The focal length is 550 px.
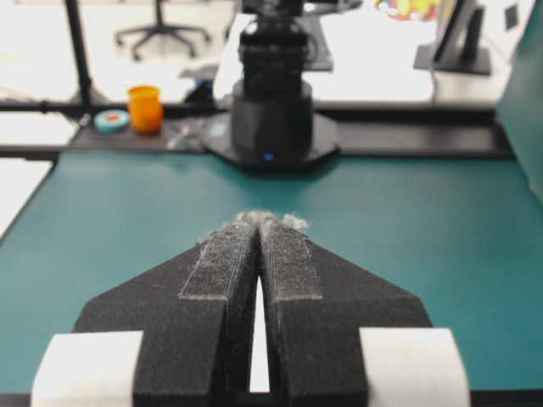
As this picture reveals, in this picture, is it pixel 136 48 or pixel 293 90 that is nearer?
pixel 293 90

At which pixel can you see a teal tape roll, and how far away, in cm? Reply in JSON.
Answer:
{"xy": [111, 120], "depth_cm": 88.2}

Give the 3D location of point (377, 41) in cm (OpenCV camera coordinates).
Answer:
(27.8, -43.1, 139.5)

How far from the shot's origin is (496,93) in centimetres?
109.4

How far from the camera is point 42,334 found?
0.505 metres

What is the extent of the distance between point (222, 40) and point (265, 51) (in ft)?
8.025

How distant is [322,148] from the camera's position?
0.785 metres

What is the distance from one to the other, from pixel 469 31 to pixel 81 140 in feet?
2.975

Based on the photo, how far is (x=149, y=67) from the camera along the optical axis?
2.565m

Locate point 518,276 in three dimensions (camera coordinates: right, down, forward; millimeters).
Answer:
(269, 70, 591)

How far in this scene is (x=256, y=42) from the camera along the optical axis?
28.97 inches

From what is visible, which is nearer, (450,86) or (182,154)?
(182,154)

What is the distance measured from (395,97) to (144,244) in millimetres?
632

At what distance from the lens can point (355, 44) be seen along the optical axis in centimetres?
136.5

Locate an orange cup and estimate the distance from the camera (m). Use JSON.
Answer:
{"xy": [146, 108], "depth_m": 0.852}

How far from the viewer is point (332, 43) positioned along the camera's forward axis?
1.366 meters

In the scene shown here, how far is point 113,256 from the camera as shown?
60.3cm

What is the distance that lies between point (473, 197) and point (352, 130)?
0.240m

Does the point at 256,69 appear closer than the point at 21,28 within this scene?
Yes
